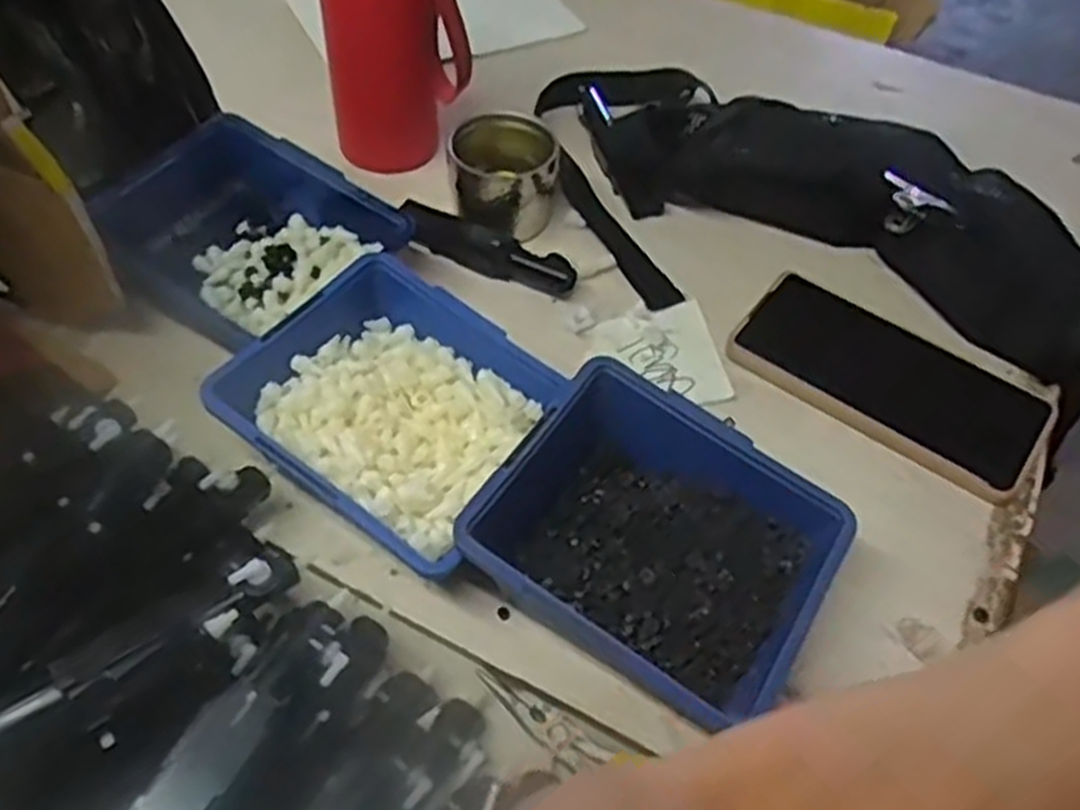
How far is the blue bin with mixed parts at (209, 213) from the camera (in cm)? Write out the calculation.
Opposite edges: (88, 205), (409, 237)
True size across the view: about 18.1 cm
Size in the image = sqrt((409 - 88)^2 + (237 - 205)^2) = 323 px
Focal length: about 910 px
Depth = focal length * true size / size in the image = 910 * 18.1 / 323 = 51.0 cm
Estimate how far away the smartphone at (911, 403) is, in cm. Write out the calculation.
Opposite edges: (746, 316), (1030, 463)
True size across the view: about 17.8 cm
Size in the image = sqrt((1030 - 746)^2 + (463 - 316)^2) = 320 px
Depth = focal length * true size / size in the image = 910 * 17.8 / 320 = 50.6 cm
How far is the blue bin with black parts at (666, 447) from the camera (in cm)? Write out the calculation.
Opposite edges: (491, 479), (790, 672)
True size across the view: about 15.5 cm
Size in the image = sqrt((790 - 491)^2 + (672 - 479)^2) = 356 px
Depth = focal length * true size / size in the image = 910 * 15.5 / 356 = 39.6 cm
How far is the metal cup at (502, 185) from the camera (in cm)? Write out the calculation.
Opposite edges: (520, 114), (521, 242)
True size across the view: about 8.0 cm
Size in the image = sqrt((521 - 520)^2 + (242 - 114)^2) = 128 px
Depth = focal length * true size / size in the image = 910 * 8.0 / 128 = 56.9 cm
